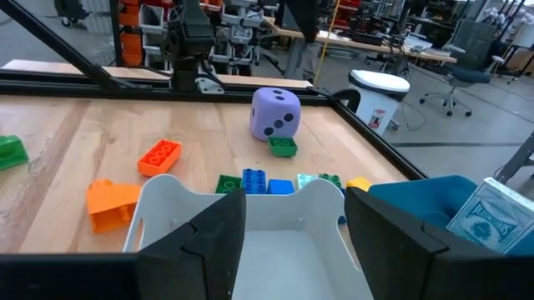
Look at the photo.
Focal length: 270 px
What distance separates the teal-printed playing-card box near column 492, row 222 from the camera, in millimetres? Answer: Roughly 329 mm from the viewpoint.
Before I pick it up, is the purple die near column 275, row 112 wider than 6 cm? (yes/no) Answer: Yes
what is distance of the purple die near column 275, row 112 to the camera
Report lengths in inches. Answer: That's 18.3 in.
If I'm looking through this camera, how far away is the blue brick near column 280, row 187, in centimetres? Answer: About 34.8 cm.
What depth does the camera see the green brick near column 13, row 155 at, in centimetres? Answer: It's 33.4 cm away.
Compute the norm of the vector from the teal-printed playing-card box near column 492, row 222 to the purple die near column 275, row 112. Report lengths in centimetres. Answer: About 33.4 cm, straight-line.
